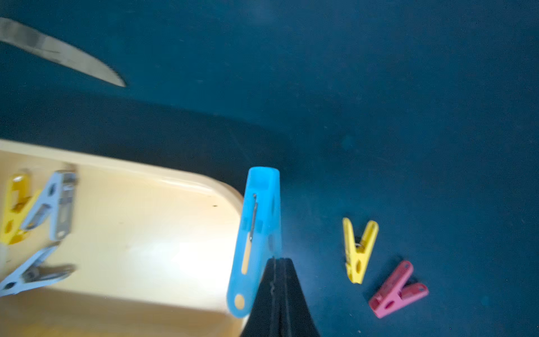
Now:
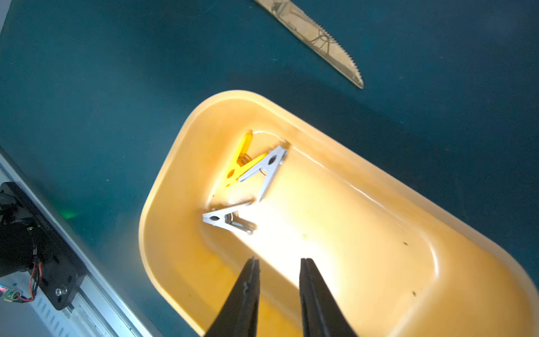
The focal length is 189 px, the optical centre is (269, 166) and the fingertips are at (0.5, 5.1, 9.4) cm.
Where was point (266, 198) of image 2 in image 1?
[73, 230]
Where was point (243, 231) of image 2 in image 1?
[59, 279]
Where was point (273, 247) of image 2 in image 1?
[102, 275]
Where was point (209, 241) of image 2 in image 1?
[19, 312]
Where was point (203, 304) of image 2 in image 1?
out of view
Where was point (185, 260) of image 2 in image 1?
out of view
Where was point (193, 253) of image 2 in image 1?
out of view
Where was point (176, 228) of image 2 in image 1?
out of view
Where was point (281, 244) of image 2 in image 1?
[108, 268]
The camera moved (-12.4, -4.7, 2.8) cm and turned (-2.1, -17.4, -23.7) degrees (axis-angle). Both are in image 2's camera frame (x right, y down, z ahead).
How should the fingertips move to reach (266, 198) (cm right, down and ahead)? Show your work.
Match in image 1: (73, 230)
Lens distortion: small
Corrected for the turn = (73, 230) rotated by (2.1, 17.4, 23.7) degrees = (160, 154)
Parallax in x = 160 - 266 = -106 px
Pixels from centre = 160 - 269 = -109 px
Depth = (focal length · move right - pixels from centre · move ahead) / parallax = (189 · (-12.4) - (-109) · 2.8) / (-106) = (-2343.6 - (-305.2)) / (-106) = -2038.4 / (-106) = 19.2 cm
Right of the camera ≈ -0.3 cm
Down from the camera ≈ 3.0 cm
Offset = (right, down, depth) - fingertips = (-0.3, 3.0, 19.2) - (0.5, 5.1, 9.4) = (-0.8, -2.1, 9.8) cm
Would the fingertips close on that exact spot? no
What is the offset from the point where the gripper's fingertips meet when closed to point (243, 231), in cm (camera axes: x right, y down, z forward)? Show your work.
Match in image 1: (59, 279)
Lens distortion: small
Corrected for the turn = (59, 279) rotated by (2.1, 17.4, 23.7) degrees = (140, 184)
Parallax in x = 140 - 243 = -103 px
Pixels from centre = 140 - 269 = -129 px
Depth = (focal length · move right - pixels from centre · move ahead) / parallax = (189 · (-12.4) - (-129) · 2.8) / (-103) = (-2343.6 - (-361.2)) / (-103) = -1982.4 / (-103) = 19.2 cm
Right of the camera ≈ -2.7 cm
Down from the camera ≈ 6.1 cm
Offset = (right, down, depth) - fingertips = (-2.7, 6.1, 19.2) - (0.5, 5.1, 9.4) = (-3.2, 1.0, 9.8) cm
Would the fingertips close on that exact spot? no
